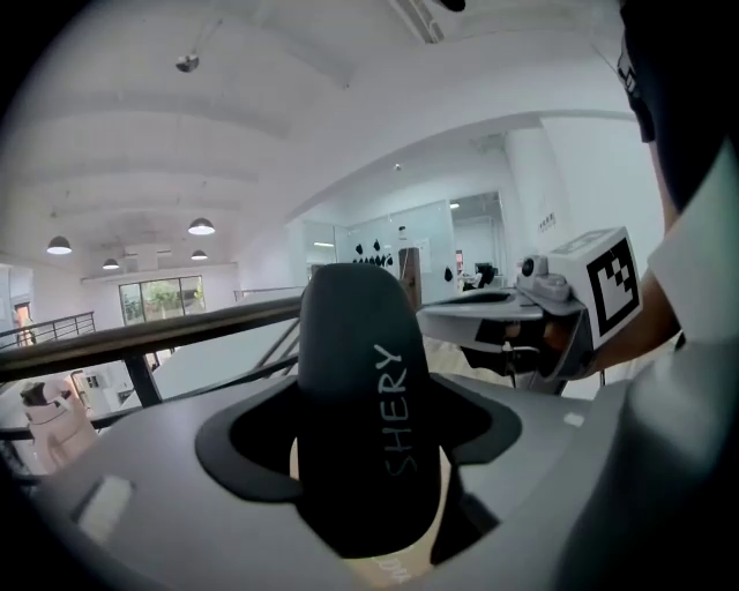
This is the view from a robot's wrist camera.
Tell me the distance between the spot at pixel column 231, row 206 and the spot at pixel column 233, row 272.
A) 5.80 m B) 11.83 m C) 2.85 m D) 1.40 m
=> C
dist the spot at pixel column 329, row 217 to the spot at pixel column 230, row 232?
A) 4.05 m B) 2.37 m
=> A
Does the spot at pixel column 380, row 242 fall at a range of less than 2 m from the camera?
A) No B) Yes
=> A
